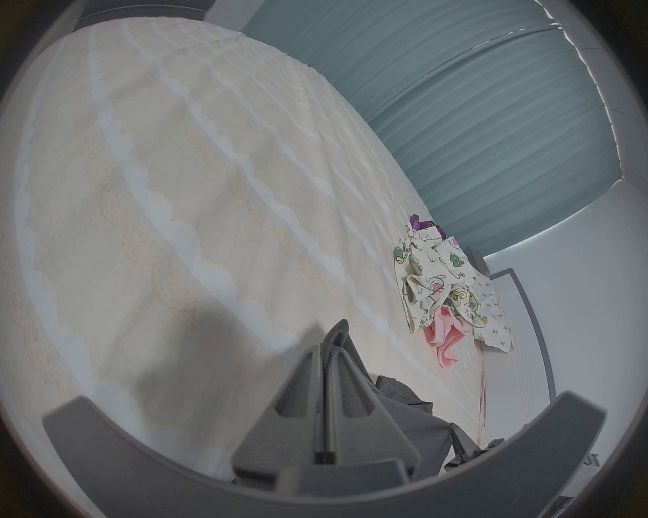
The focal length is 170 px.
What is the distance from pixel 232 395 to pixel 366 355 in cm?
11.5

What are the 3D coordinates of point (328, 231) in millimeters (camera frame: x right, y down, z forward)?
(5, -27, 170)

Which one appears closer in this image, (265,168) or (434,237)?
(265,168)

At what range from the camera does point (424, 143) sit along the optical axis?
1071 mm

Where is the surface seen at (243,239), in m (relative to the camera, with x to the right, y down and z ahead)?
(-0.051, -0.013, 0.107)

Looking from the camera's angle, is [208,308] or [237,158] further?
[237,158]

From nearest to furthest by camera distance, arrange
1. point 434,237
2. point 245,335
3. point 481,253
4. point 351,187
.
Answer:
1. point 245,335
2. point 351,187
3. point 434,237
4. point 481,253

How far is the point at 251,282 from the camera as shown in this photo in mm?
100

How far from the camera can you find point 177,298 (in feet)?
0.23

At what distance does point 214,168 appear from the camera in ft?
0.35

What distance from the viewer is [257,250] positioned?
4.36 inches

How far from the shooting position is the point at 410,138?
1095 millimetres

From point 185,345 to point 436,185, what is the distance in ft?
5.48

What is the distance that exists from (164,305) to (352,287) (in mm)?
145

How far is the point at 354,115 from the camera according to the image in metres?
0.69

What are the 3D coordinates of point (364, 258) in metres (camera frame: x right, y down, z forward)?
(0.047, -0.001, 0.199)

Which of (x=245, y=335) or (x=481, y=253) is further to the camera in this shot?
(x=481, y=253)

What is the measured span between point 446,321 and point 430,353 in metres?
0.06

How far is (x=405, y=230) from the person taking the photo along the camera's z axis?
15.33 inches

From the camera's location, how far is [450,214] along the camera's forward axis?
4.345ft

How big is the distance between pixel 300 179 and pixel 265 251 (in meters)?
0.10

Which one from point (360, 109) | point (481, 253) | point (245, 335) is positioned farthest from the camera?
point (481, 253)

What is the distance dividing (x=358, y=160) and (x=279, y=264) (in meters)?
0.33
